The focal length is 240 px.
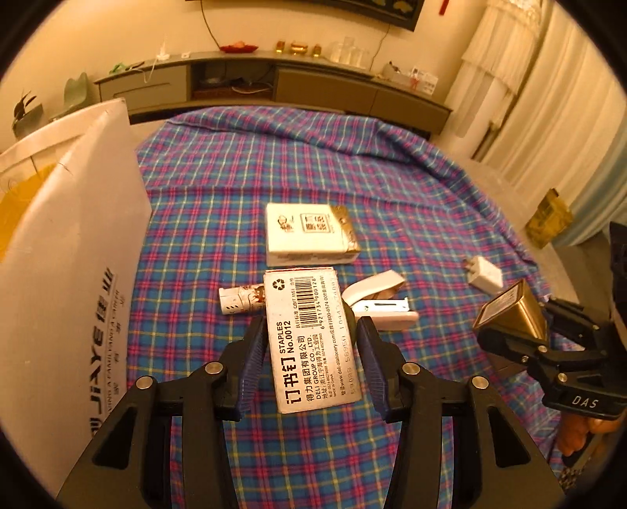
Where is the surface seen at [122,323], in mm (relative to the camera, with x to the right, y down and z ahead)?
(-129, 44, 124)

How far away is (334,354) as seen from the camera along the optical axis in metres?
0.105

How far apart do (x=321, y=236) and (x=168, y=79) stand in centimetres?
137.1

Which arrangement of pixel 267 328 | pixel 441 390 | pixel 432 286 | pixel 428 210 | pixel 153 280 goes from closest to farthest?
pixel 441 390, pixel 267 328, pixel 153 280, pixel 432 286, pixel 428 210

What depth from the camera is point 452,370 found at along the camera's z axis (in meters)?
0.163

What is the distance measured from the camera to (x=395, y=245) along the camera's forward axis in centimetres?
22.6

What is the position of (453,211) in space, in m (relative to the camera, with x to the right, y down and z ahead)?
(0.200, -0.067, 0.291)

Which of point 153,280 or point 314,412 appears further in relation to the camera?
point 153,280

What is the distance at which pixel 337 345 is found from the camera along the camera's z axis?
0.351 feet

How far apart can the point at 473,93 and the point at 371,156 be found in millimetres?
1553

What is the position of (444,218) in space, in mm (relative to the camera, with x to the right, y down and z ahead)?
(177, -54, 281)

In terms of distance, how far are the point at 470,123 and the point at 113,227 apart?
1.867 metres

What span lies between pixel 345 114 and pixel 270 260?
1360 mm

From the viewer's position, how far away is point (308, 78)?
100.0cm

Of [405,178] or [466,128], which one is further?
[466,128]

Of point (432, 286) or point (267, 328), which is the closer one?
point (267, 328)

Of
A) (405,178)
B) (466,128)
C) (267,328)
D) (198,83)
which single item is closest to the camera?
(267,328)

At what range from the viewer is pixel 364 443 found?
0.123 meters

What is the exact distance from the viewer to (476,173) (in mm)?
431

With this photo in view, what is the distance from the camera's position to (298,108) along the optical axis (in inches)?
45.02

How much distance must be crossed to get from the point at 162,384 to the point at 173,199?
0.199 m

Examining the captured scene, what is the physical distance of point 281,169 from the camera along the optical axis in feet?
0.879

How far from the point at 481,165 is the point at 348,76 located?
0.961 metres
